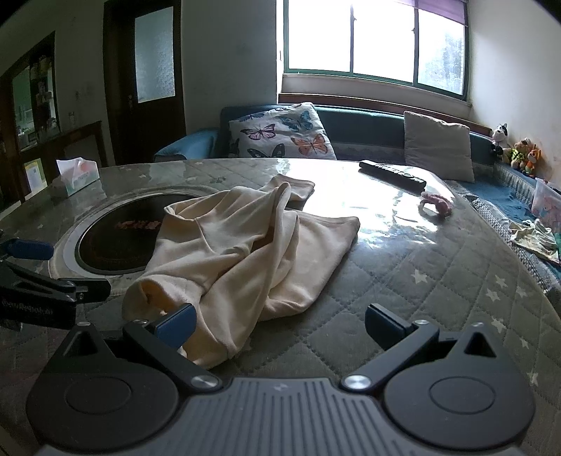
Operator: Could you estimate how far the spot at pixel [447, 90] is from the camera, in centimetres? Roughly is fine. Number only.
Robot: 211
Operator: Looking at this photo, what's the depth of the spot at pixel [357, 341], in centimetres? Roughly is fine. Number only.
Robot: 19
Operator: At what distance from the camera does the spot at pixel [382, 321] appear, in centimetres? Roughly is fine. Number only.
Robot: 10
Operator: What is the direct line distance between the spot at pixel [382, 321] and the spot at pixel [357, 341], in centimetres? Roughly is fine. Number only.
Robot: 10
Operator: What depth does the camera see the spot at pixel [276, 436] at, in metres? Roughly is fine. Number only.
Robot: 0.04
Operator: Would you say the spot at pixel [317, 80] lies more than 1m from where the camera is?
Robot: Yes
